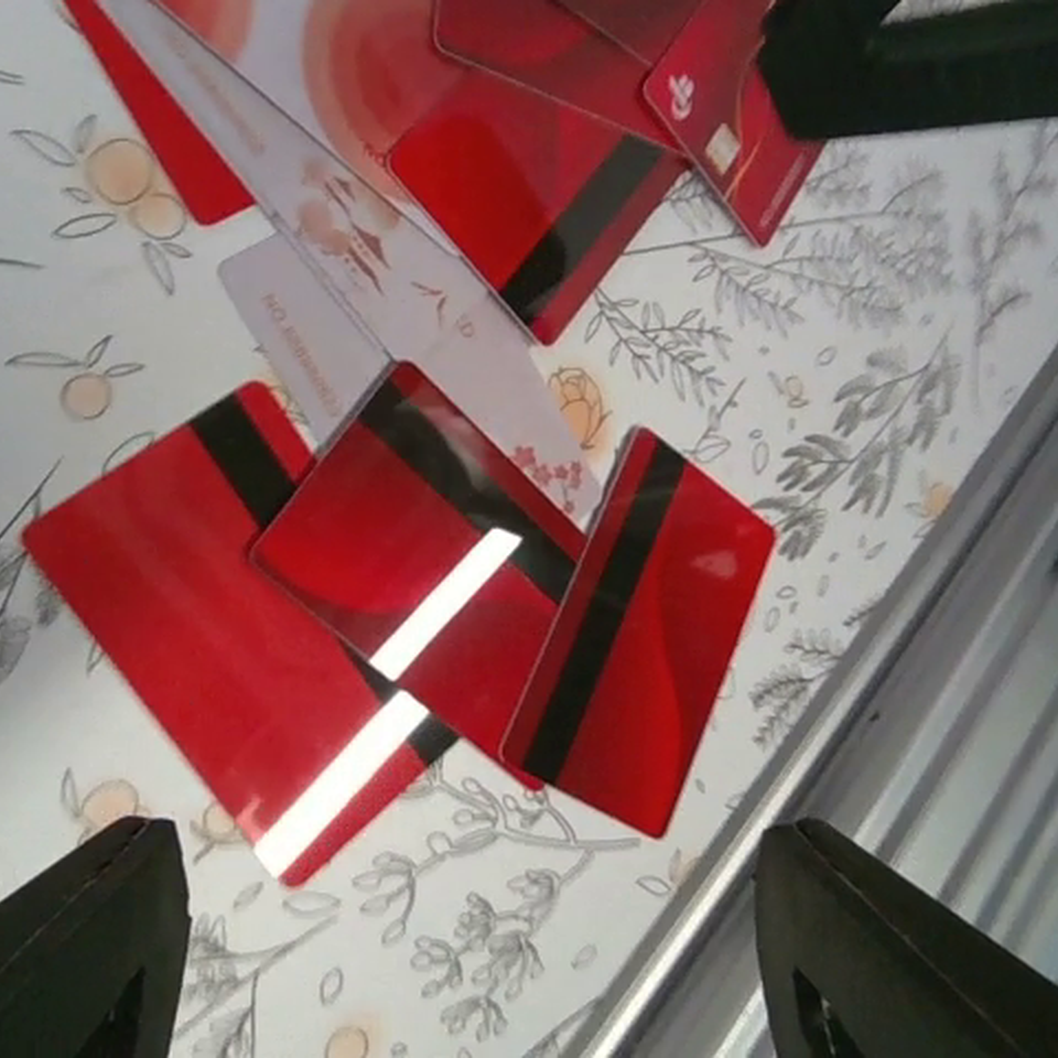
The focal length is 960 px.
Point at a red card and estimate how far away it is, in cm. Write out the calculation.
Pixel: (294, 728)
Edge pixels: (139, 455), (375, 812)
Apparent size = √((375 − 139)² + (812 − 455)²) = 428 px
Actual size ≈ 8.4 cm
Depth = focal length × actual size / apparent size = 960 × 8.4 / 428 = 18.8 cm
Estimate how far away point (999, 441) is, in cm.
30.1
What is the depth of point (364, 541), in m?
0.193
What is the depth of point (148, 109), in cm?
17.6
